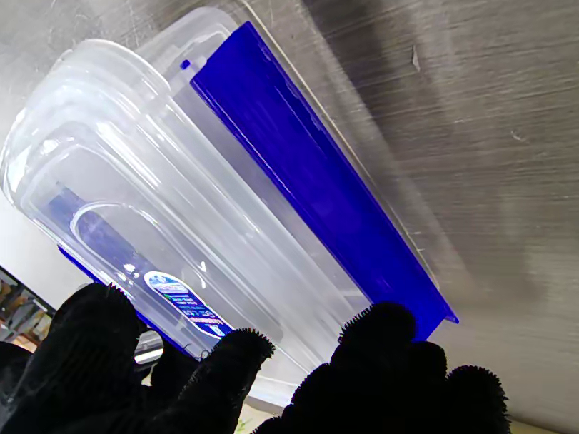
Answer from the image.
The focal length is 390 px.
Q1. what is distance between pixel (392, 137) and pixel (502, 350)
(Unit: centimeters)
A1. 15.0 cm

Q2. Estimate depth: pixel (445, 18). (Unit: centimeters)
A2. 12.2 cm

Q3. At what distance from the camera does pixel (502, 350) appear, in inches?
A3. 9.1 in

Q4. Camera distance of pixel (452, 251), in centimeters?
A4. 19.2 cm

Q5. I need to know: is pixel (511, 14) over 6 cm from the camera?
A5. Yep

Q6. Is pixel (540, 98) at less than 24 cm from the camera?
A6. Yep

